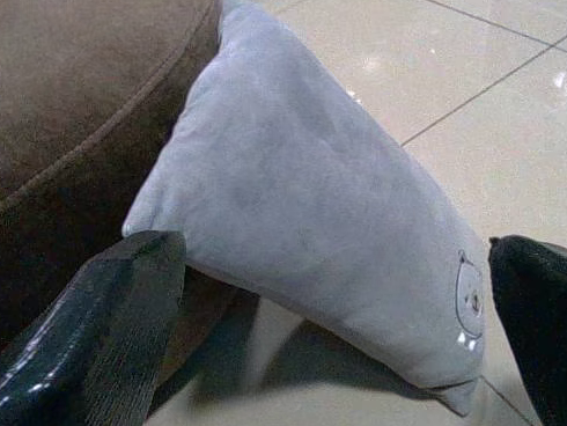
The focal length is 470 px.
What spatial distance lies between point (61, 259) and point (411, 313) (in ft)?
0.927

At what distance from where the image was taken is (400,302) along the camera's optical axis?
1.326 ft

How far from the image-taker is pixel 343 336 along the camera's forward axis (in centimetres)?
42.5

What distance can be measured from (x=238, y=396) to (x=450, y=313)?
25.2 cm

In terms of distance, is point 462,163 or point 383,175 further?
point 462,163

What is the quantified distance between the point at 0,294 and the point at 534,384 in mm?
340

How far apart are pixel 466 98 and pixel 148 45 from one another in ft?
2.006

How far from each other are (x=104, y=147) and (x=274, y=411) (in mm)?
335

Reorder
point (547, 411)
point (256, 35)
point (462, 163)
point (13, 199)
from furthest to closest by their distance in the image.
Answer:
point (462, 163) → point (256, 35) → point (13, 199) → point (547, 411)

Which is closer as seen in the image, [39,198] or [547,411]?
[547,411]

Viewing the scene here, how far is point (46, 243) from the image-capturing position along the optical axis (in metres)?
0.328

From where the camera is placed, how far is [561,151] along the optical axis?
0.684 meters

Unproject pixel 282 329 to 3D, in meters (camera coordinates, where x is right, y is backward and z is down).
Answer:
(0.000, -0.573, 0.140)

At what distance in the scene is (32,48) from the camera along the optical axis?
0.340m

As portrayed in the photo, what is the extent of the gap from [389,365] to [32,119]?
36.3 cm

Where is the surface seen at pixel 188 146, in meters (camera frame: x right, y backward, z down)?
(-0.062, -0.311, -0.043)

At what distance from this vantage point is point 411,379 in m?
0.457

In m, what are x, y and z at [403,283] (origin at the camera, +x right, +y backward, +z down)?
(0.102, -0.401, 0.060)

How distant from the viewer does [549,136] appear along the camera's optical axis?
2.328 feet

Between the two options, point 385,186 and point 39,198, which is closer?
point 39,198

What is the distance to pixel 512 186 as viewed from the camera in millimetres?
656

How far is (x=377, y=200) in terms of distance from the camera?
1.260 feet

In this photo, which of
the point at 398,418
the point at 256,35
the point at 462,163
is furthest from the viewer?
the point at 462,163
